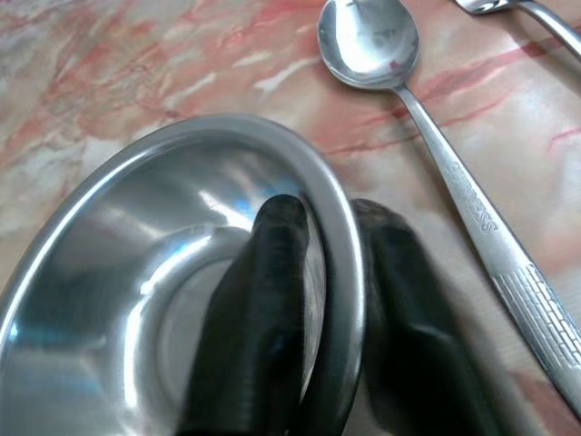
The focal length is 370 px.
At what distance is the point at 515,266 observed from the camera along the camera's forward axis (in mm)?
94

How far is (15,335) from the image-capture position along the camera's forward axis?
0.388 feet

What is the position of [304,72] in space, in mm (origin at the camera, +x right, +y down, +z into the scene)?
(7, -67, 175)

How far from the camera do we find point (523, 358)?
0.280 ft

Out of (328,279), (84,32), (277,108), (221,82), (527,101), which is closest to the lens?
(328,279)

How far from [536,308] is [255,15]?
8.41 inches

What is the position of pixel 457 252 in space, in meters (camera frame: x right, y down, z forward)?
(0.048, 0.011, 0.103)

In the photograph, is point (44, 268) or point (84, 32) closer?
point (44, 268)

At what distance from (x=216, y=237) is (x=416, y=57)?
104 mm

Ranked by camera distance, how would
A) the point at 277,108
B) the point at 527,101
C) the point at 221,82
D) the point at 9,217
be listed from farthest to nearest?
the point at 9,217 > the point at 221,82 > the point at 277,108 > the point at 527,101

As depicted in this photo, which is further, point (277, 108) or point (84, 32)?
point (84, 32)

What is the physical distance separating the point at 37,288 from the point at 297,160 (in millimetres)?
99

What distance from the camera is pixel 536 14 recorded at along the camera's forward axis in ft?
0.430

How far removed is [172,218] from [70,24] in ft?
1.146

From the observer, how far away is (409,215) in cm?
11.5

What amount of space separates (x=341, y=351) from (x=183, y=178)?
95 mm

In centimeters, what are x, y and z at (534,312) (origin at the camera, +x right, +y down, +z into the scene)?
(6.0, 2.4, 8.8)

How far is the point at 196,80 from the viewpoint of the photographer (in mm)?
219

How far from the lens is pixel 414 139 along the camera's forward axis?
5.05 inches

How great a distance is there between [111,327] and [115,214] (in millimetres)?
42

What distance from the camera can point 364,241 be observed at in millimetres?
82

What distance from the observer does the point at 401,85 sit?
0.453 feet

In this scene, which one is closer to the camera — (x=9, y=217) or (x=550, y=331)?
(x=550, y=331)
